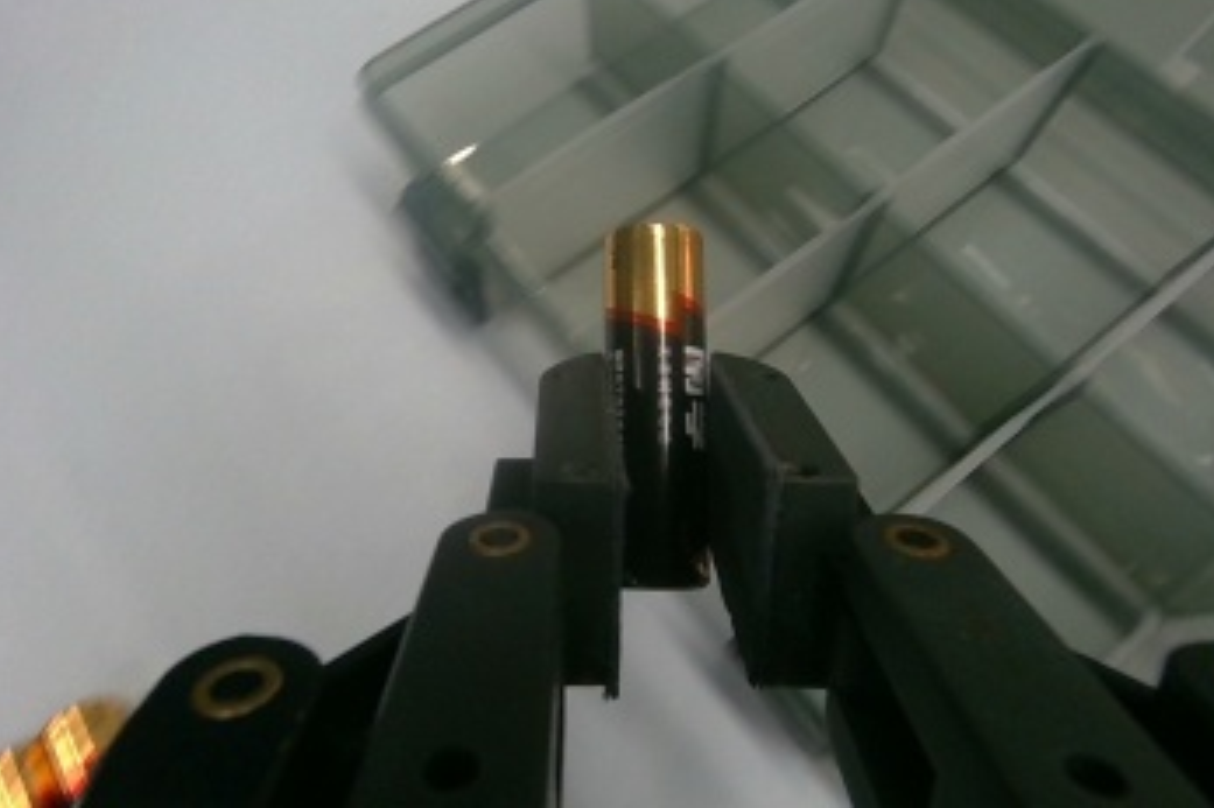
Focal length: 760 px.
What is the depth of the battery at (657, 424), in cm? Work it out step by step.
True size ≈ 4.6 cm
Opposite edges: (657, 225), (657, 585)
Apparent size = 585 - 225 = 360 px
Depth = focal length × true size / apparent size = 760 × 4.6 / 360 = 9.7 cm
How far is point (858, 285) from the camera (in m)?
0.178
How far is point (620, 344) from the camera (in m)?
0.100
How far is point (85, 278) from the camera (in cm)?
20.4
